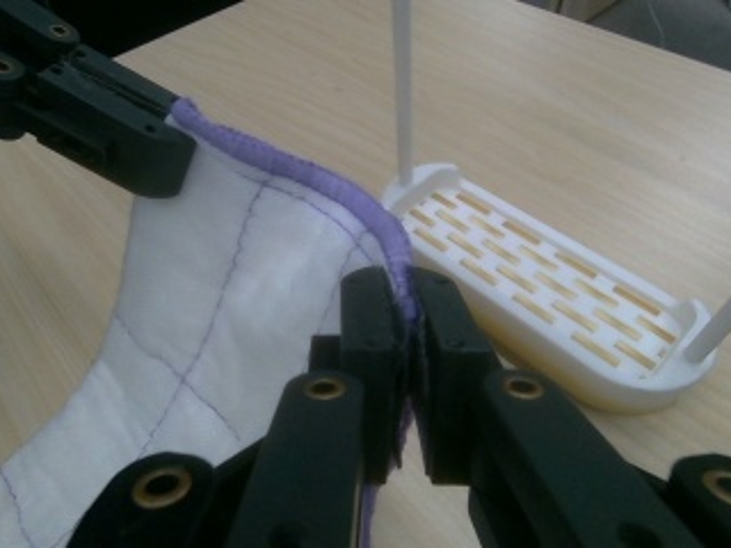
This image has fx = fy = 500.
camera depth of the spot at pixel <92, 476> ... 18.6 cm
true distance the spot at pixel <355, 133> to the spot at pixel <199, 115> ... 21.1 cm
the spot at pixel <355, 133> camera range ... 34.2 cm
